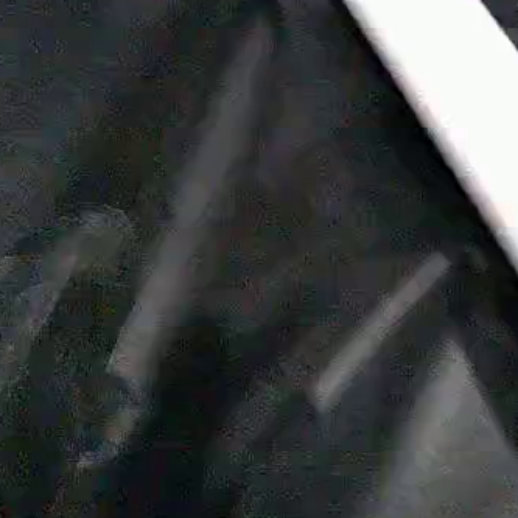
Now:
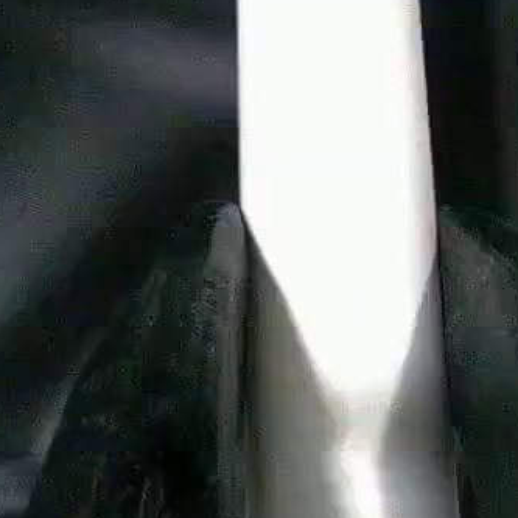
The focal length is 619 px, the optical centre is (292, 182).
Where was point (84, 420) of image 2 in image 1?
on the gripper
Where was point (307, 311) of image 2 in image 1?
out of view
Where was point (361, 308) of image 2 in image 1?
out of view
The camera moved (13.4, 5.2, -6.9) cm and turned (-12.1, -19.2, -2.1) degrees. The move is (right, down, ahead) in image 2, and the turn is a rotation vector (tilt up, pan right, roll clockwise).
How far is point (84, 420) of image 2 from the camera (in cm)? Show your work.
In image 1: it moves with the camera, so can't triangulate
Depth ≈ 6.2 cm
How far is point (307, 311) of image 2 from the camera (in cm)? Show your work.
In image 1: out of view, so can't triangulate
Depth ≈ 9.4 cm
